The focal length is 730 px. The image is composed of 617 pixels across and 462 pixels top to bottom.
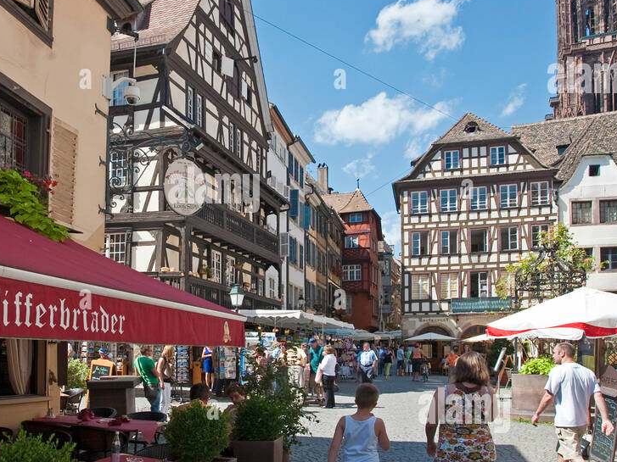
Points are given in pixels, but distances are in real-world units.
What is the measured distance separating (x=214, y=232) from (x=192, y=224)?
6.08 feet

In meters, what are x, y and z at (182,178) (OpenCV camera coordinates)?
(-3.71, -1.55, 21.12)

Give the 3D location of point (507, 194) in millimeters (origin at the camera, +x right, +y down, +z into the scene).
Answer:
(11952, -2224, 46144)

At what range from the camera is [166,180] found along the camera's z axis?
813 inches

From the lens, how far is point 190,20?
70.4 feet

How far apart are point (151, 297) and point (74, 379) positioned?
1218cm

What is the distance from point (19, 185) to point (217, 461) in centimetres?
433

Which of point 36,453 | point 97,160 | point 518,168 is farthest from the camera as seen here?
point 518,168

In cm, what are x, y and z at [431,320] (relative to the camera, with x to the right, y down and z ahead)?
(748, 556, 4636)

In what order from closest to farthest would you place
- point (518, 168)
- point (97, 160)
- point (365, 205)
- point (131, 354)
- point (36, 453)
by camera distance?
point (36, 453) → point (97, 160) → point (131, 354) → point (518, 168) → point (365, 205)

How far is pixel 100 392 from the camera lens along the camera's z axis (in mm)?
14715

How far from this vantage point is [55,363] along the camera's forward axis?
10385mm

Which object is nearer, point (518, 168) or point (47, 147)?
point (47, 147)

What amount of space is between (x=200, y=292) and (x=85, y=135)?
11573 millimetres

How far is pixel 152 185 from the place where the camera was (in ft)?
67.9

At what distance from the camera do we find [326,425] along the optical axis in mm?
15815

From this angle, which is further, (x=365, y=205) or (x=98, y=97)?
(x=365, y=205)

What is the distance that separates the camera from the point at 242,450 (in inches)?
291

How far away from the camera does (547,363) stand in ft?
58.3

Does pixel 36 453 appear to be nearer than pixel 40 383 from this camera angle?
Yes

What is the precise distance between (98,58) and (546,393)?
8.39 metres

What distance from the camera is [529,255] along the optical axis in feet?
142

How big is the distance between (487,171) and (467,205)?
2.41m
